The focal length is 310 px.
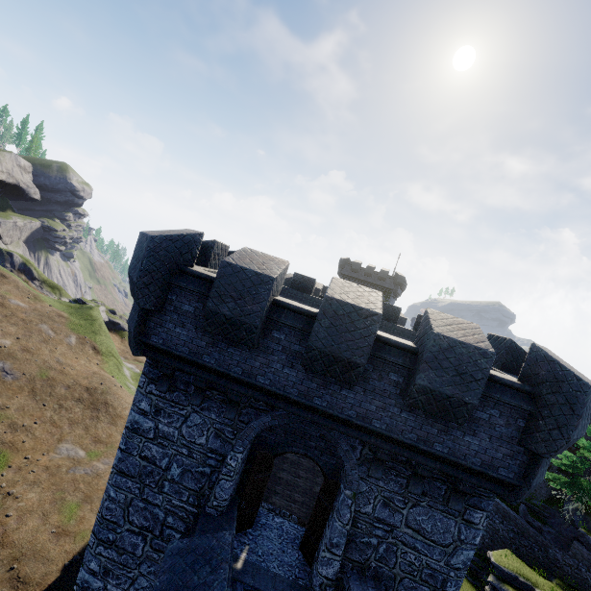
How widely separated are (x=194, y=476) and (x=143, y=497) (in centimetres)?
166

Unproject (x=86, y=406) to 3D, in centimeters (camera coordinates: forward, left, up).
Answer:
(2683, 1803, -962)

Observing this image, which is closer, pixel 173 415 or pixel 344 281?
pixel 344 281

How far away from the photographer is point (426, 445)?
23.3 feet

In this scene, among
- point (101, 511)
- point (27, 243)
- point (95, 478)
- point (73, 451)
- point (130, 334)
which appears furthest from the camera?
point (27, 243)

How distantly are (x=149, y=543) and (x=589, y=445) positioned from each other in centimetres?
2814

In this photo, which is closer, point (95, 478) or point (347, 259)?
point (95, 478)

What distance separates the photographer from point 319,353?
6.99 meters

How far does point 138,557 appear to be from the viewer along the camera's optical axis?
8.66 meters

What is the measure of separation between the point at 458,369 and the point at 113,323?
59.2 m

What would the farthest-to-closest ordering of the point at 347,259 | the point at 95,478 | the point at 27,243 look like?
the point at 27,243 → the point at 347,259 → the point at 95,478

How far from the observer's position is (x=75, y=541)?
16.7m

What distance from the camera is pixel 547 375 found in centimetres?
673

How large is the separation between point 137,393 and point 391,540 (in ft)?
25.5

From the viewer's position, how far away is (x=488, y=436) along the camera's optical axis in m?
6.94

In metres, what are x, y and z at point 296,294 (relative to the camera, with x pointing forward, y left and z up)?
(17.56, -0.08, 0.03)

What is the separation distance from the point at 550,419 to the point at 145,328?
382 inches

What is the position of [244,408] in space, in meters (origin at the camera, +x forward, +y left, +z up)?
(8.21, 1.35, -3.04)

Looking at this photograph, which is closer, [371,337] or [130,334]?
[371,337]

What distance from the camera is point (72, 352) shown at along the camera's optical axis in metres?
32.6

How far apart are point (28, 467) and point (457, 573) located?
25330 mm

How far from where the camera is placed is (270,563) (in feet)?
27.6

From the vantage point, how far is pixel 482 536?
24968 mm
